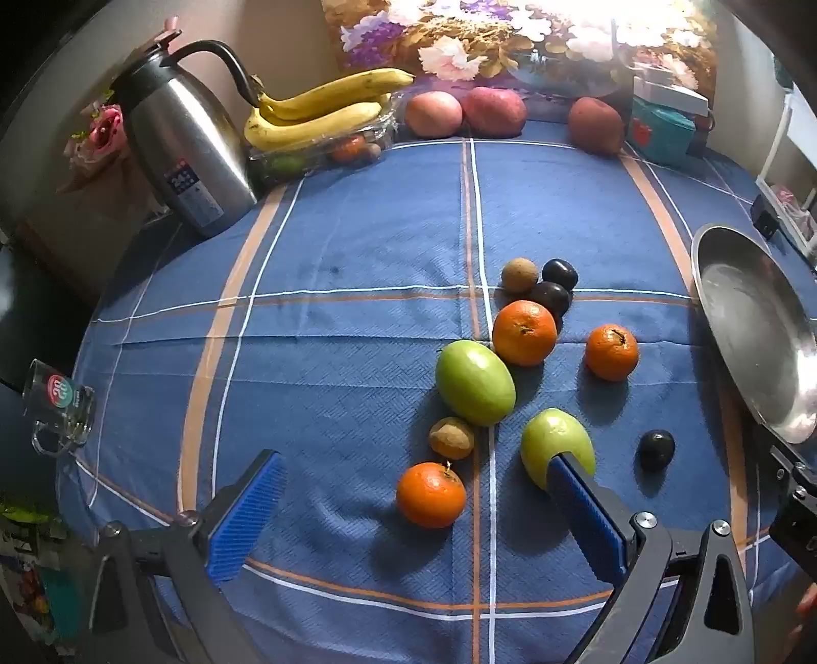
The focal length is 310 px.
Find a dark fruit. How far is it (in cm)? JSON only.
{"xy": [557, 270], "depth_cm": 19.6}
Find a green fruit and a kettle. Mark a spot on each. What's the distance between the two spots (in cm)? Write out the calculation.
Green fruit: pixel (475, 383), depth ≈ 15.8 cm
Kettle: pixel (191, 153), depth ≈ 21.9 cm
Gap in the image plane ≈ 35.9 cm
Depth gap = 21.9 - 15.8 = 6.1 cm
Straight-line distance = sqrt(gap in the image plane^2 + depth gap^2) = sqrt(35.9^2 + 6.1^2) = 36.4 cm
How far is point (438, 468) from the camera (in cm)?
15.4
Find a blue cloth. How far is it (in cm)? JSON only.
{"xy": [373, 266], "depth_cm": 24.3}
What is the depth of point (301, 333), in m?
0.228
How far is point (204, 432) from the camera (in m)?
0.207
